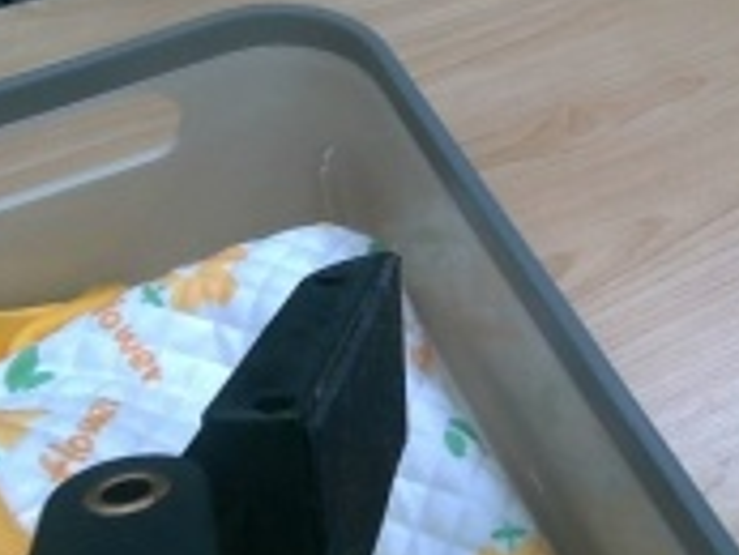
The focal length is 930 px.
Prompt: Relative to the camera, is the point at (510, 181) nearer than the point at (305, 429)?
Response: nope

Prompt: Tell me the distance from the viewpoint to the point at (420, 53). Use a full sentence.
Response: Measured from the camera, the point at (420, 53) is 38.7 cm away.

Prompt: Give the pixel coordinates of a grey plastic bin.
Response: (480, 211)

